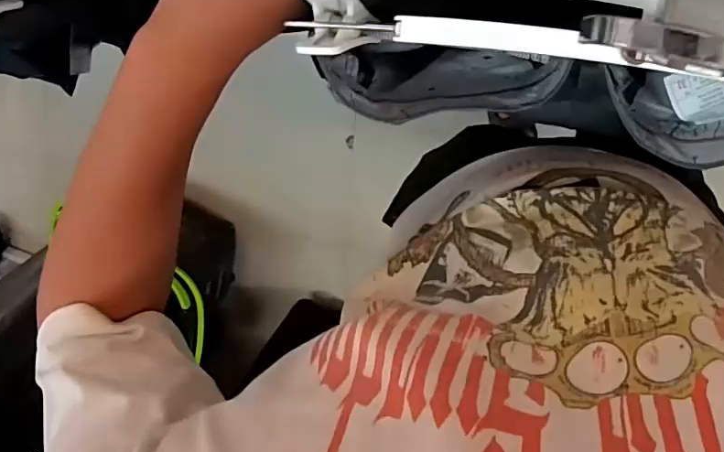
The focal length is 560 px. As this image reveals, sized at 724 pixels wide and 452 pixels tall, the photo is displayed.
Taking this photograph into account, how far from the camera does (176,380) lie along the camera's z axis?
300mm

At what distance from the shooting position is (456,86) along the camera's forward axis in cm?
38.5

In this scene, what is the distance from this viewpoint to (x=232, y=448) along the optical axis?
0.737ft

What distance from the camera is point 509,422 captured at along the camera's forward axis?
19.1 cm

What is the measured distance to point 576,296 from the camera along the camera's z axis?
0.261m

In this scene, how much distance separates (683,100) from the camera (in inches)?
13.36

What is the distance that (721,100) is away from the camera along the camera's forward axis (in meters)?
0.315

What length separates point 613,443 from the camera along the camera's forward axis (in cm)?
17.6
